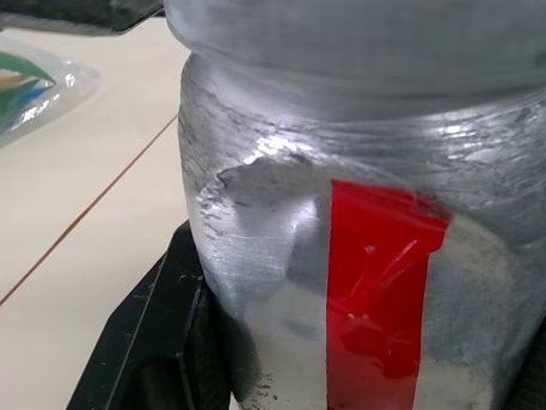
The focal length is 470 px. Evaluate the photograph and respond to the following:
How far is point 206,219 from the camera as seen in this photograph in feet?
0.198

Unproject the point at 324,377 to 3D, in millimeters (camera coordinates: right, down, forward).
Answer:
(7, 22, 62)

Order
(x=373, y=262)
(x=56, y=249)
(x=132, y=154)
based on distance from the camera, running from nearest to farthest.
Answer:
(x=373, y=262) < (x=56, y=249) < (x=132, y=154)

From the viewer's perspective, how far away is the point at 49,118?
0.409 metres

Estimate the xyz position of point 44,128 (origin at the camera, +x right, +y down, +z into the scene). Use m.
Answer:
(-0.199, -0.068, 0.421)

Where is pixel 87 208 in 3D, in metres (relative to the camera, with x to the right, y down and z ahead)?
(-0.123, 0.002, 0.323)

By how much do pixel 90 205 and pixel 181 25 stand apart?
294 millimetres

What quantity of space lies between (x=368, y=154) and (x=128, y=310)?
1.52 inches

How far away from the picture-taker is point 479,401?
0.212ft

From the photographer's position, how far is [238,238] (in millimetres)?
59

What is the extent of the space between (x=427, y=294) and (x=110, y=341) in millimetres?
40

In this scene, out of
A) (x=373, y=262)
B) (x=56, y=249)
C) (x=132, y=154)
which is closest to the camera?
(x=373, y=262)

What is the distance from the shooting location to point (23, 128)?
1.264 feet

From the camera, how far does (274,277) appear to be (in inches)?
2.29

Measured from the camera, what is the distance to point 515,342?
6.0cm

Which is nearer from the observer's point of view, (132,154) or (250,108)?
(250,108)

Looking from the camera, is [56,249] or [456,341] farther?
[56,249]

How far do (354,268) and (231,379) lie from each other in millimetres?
33

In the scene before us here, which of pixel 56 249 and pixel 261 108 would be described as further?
pixel 56 249

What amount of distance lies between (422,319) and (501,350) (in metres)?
0.014

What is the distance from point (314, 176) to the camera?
0.176 ft

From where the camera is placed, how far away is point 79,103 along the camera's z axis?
0.439 m
